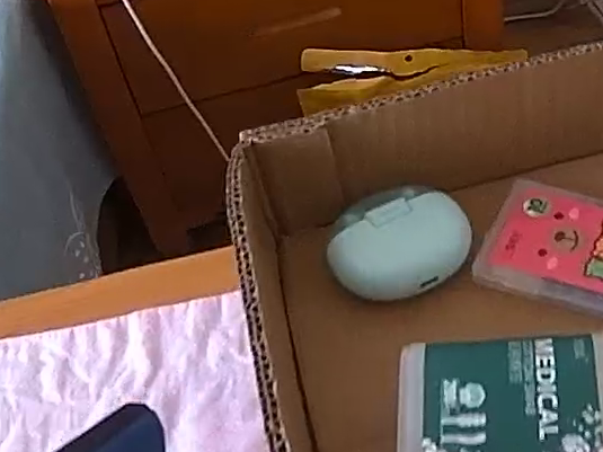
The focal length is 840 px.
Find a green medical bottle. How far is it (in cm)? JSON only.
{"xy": [525, 434], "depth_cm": 24.7}
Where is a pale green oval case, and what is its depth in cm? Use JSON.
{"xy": [400, 241], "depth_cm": 33.7}
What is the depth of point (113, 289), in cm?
38.2
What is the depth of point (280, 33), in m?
0.87
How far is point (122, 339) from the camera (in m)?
0.36
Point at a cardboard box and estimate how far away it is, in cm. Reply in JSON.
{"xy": [269, 338], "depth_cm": 27.9}
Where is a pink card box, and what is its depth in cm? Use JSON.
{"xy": [588, 255], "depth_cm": 33.8}
